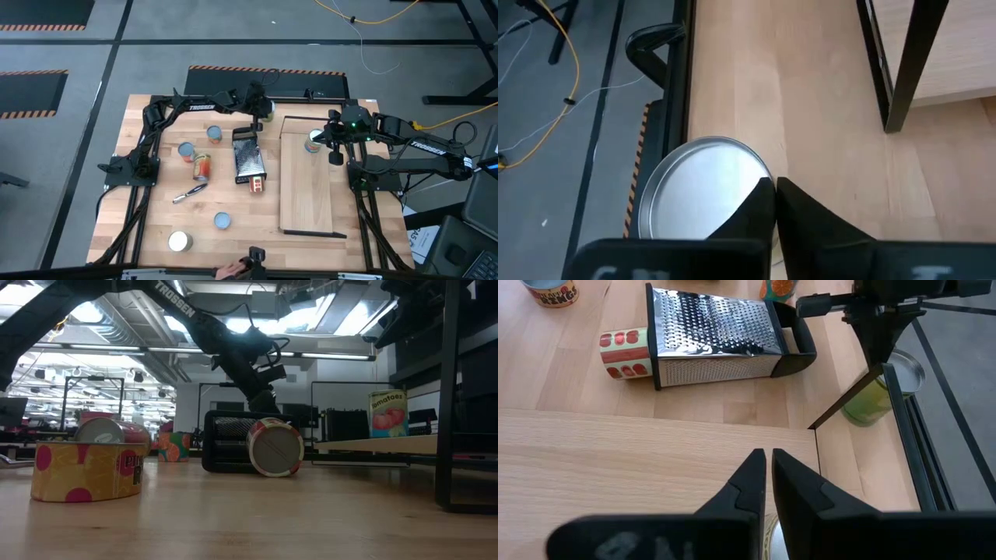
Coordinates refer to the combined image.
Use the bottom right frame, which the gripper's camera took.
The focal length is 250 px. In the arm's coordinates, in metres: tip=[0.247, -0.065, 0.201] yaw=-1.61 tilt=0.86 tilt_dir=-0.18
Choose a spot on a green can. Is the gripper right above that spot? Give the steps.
Green can: pixel (876, 394)
Going straight down, the gripper lands at: (725, 518)
Offset right in the image ≈ 0.168 m
Offset up in the image ≈ 0.135 m
Image right, in the arm's axes = (cos(yaw), sin(yaw)) = (cos(-1.61), sin(-1.61)) = (-0.039, -0.999)
Image up, in the arm's axes = (-sin(yaw), cos(yaw)) = (0.999, -0.039)
Move = offset right × image right + offset up × image up = 0.168 × (-0.039, -0.999) + 0.135 × (0.999, -0.039) = (0.128, -0.173) m
New position = tip + move = (0.247, -0.065) + (0.128, -0.173) = (0.375, -0.238) m
Distance to move = √(0.128² + (-0.173)²) = 0.215 m
Lined up (within 0.02 m)? 0.215 ≥ 0.02, so no
